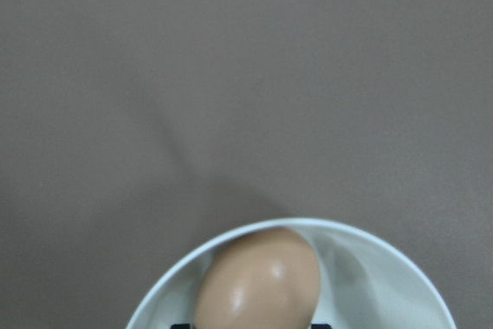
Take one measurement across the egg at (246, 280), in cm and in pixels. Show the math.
Actual size ≈ 4.5 cm
Edges: (204, 280), (320, 280)
Size in the image = 320 - 204 = 116 px
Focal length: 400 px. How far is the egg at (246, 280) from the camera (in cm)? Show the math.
Depth = focal length × actual size / size in the image = 400 × 4.5 / 116 = 15.5 cm
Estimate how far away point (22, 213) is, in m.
0.17
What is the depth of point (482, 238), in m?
0.19
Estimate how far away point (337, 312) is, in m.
0.18
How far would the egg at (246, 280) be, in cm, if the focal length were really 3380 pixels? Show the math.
Depth = focal length × actual size / size in the image = 3380 × 4.5 / 116 = 131.1 cm
